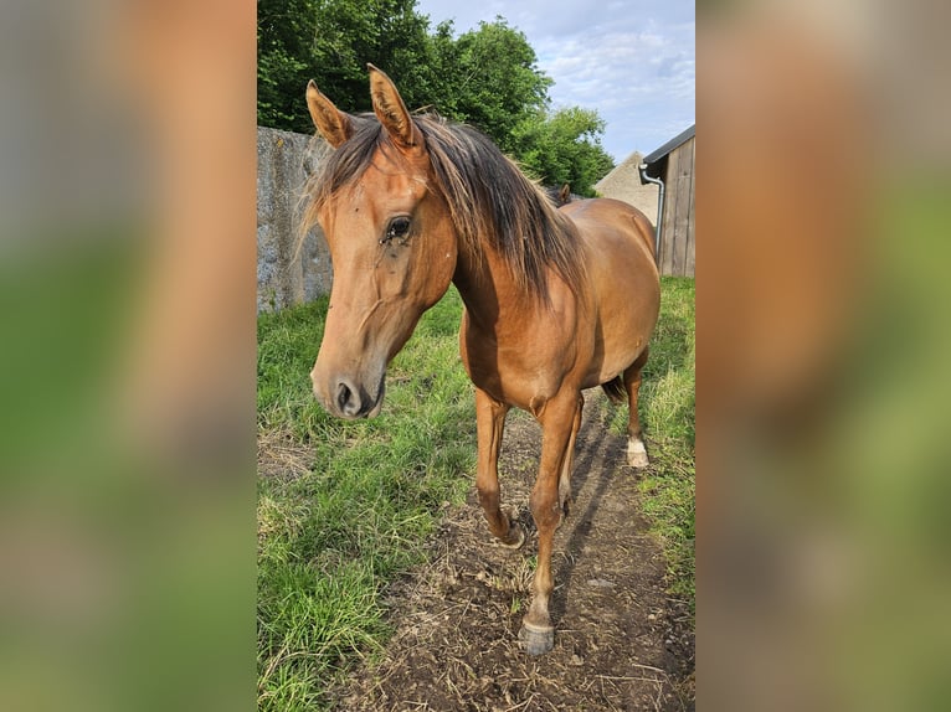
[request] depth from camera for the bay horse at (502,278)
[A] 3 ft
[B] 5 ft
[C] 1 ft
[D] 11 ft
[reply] [B] 5 ft
